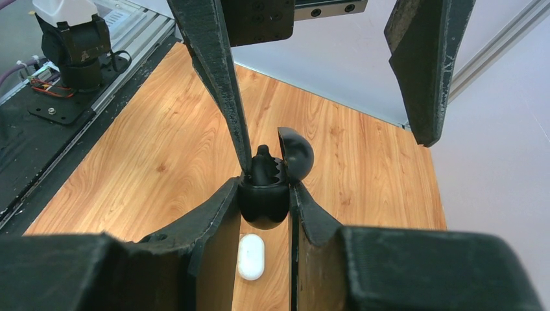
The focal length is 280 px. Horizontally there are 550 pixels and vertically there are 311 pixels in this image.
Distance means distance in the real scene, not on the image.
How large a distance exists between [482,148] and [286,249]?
0.469m

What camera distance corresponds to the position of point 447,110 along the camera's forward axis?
28.53 inches

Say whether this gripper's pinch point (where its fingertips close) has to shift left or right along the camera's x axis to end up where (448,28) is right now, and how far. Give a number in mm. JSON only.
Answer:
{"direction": "right", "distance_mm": 78}

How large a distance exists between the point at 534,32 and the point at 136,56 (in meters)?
0.829

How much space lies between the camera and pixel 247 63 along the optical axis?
767mm

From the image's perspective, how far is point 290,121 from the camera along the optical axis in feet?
2.100

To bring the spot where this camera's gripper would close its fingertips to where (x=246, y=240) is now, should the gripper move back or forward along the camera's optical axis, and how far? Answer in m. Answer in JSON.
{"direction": "forward", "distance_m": 0.276}

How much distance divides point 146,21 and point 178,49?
120 millimetres

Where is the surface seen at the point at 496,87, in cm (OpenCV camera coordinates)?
(48.7, -14.4, 59.8)

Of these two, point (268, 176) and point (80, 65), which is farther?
point (80, 65)

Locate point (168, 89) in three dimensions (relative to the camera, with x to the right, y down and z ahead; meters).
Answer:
(-0.217, -0.135, 0.583)

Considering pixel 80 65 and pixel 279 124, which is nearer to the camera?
pixel 80 65

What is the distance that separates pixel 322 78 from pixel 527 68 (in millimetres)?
430

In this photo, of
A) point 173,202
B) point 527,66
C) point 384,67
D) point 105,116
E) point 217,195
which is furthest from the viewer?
point 384,67

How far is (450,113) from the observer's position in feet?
2.328

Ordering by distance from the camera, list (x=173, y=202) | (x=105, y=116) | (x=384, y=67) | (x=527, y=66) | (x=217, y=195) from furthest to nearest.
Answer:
(x=384, y=67) > (x=527, y=66) > (x=105, y=116) > (x=173, y=202) > (x=217, y=195)

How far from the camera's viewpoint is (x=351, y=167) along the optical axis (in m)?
0.613

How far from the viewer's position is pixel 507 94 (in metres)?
0.567

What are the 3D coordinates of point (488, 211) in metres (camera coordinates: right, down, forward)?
(0.410, 0.109, 0.522)

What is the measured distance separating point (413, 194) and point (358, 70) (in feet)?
1.121

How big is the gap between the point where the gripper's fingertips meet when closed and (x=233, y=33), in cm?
8.6

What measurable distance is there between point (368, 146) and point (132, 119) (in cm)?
51.7

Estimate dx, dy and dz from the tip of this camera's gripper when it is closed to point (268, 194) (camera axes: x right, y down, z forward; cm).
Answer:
(0.4, -0.1, -3.0)

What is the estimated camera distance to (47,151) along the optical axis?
0.432 m

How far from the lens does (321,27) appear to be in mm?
667

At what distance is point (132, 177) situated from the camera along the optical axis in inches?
17.70
